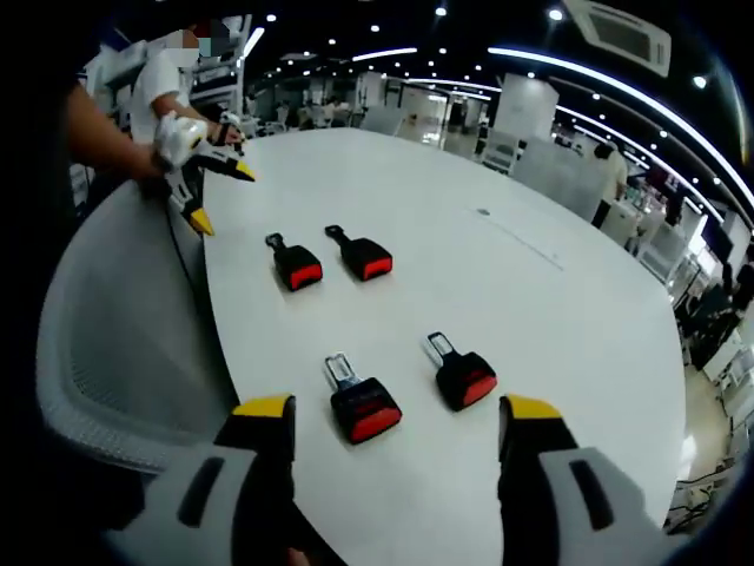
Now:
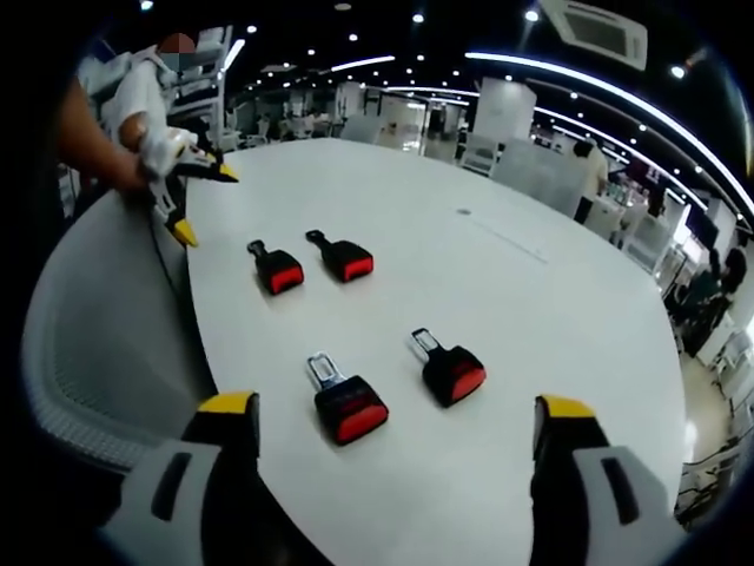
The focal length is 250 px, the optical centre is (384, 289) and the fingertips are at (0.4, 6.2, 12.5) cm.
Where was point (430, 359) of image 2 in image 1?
[444, 363]
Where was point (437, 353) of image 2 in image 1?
[452, 357]
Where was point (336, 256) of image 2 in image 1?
[355, 254]
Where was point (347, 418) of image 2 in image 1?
[361, 419]
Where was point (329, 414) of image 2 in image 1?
[343, 414]
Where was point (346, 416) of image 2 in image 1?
[361, 417]
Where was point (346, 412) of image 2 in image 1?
[361, 413]
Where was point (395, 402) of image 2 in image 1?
[408, 405]
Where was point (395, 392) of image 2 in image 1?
[408, 394]
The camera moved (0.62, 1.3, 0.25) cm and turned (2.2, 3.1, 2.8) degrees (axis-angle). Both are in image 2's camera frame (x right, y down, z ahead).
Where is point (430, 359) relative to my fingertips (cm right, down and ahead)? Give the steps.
Match in image 1: (444, 363)
Lens distortion: too large to triangulate
Depth by eye ≈ 23.3 cm
Right of the camera ≈ 4.5 cm
Down from the camera ≈ 6.8 cm
From the fingertips = (right, down, depth) - fingertips = (4.5, 6.8, 23.3) - (0.4, 6.2, 12.5) = (4.1, 0.6, 10.8) cm
Between the fingers? no
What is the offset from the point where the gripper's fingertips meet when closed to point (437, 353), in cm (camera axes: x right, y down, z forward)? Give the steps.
Match in image 1: (452, 357)
Lens distortion: too large to triangulate
Depth by eye ≈ 23.9 cm
Right of the camera ≈ 5.3 cm
Down from the camera ≈ 6.3 cm
From the fingertips = (right, down, depth) - fingertips = (5.3, 6.3, 23.9) - (0.4, 6.2, 12.5) = (4.9, 0.1, 11.4) cm
Between the fingers? no
